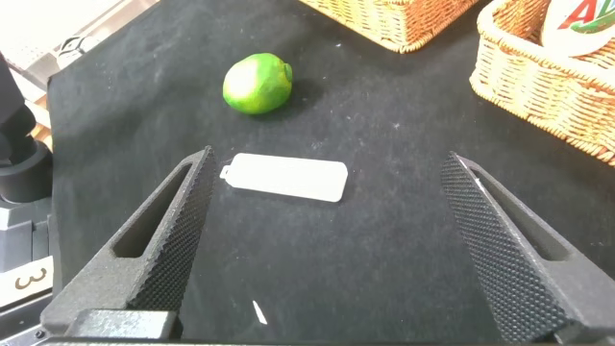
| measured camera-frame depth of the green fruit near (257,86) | 334 millimeters |
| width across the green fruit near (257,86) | 75 millimeters |
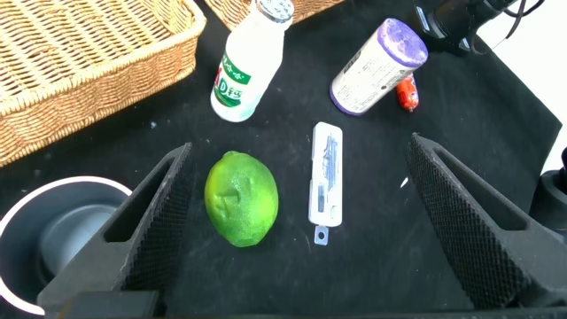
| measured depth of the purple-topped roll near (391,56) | 308 millimeters |
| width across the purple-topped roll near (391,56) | 60 millimeters |
